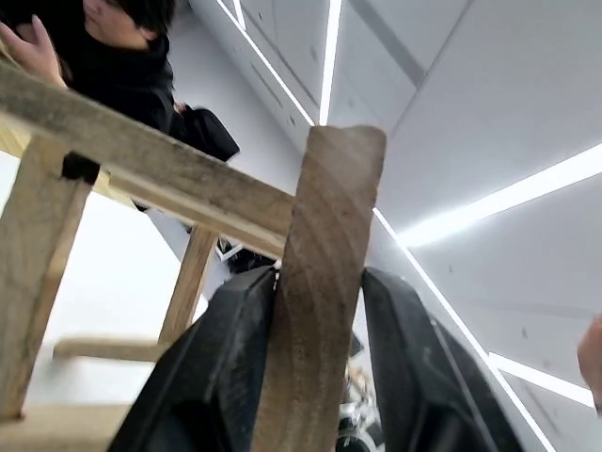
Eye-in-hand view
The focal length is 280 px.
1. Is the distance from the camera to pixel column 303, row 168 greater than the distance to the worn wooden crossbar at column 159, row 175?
No
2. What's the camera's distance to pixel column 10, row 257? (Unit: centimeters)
About 11.7 centimeters
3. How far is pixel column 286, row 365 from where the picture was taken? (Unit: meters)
About 0.090 meters
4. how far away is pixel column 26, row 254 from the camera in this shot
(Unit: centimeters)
About 11.8 centimeters
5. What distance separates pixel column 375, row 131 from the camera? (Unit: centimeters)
About 10.0 centimeters
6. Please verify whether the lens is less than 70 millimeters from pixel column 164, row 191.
No
